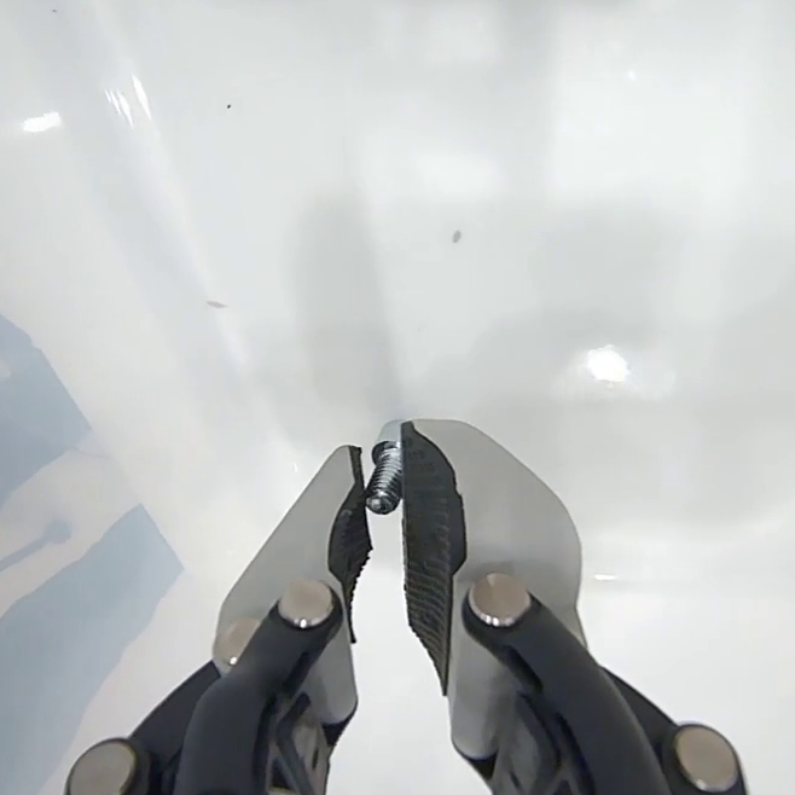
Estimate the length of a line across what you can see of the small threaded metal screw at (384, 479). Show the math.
Actual span ≈ 1.8 cm
Endpoints: (384, 439), (384, 515)
Span in pixels = 515 - 439 = 76 px
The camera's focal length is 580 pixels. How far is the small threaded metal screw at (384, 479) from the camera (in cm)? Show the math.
Distance from the camera = focal length * actual span / span in pixels = 580 * 1.8 / 76 = 13.7 cm
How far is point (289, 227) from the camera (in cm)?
10.6
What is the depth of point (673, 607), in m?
0.165
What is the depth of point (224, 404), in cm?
13.8
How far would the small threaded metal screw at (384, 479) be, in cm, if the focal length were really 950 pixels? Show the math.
Distance from the camera = focal length * actual span / span in pixels = 950 * 1.8 / 76 = 22.5 cm
